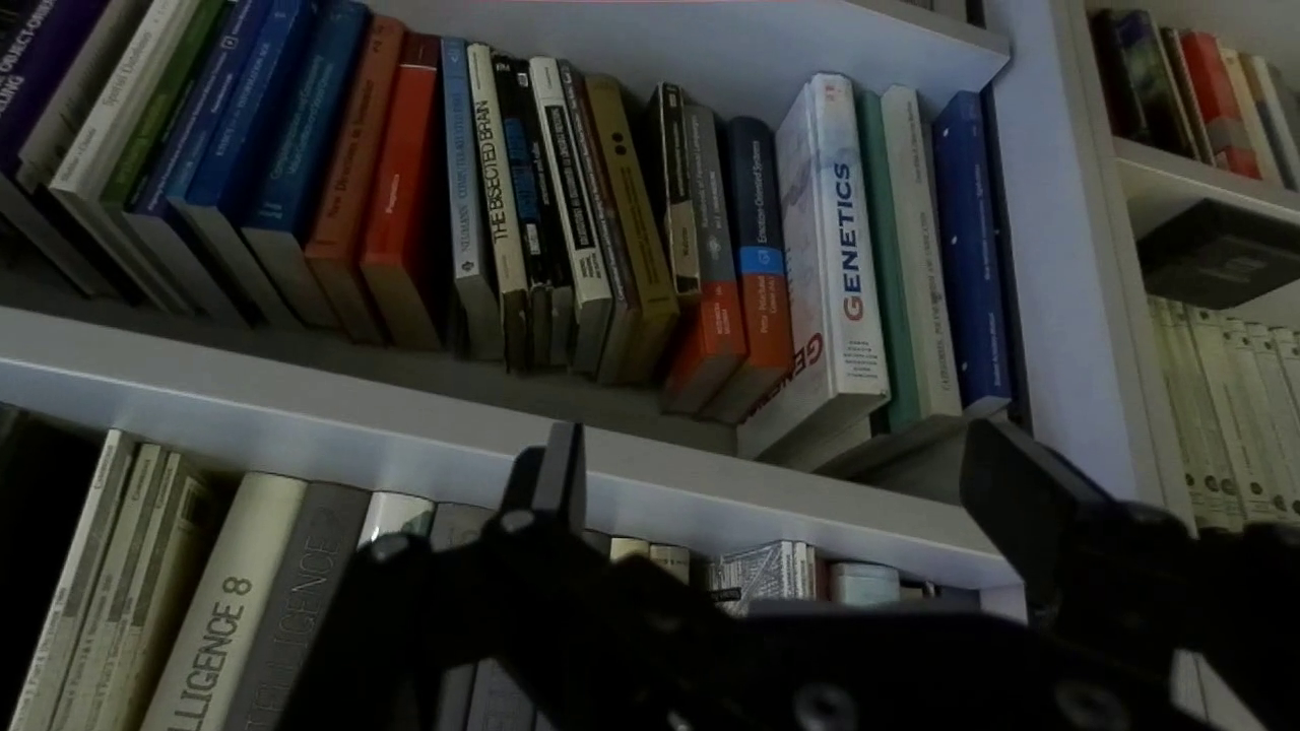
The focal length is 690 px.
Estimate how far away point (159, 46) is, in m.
0.500
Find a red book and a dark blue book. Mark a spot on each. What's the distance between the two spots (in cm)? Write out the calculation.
Red book: pixel (394, 255), depth ≈ 50.2 cm
Dark blue book: pixel (972, 270), depth ≈ 49.5 cm
Gap in the image plane ≈ 41.4 cm
Depth gap = 50.2 − 49.5 = 0.7 cm
Straight-line distance = √(gap in the image plane² + depth gap²) = √(41.4² + 0.7²) = 41.4 cm
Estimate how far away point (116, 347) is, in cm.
30.0
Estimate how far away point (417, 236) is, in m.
0.524
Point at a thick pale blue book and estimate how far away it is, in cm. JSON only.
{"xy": [281, 211], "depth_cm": 48.5}
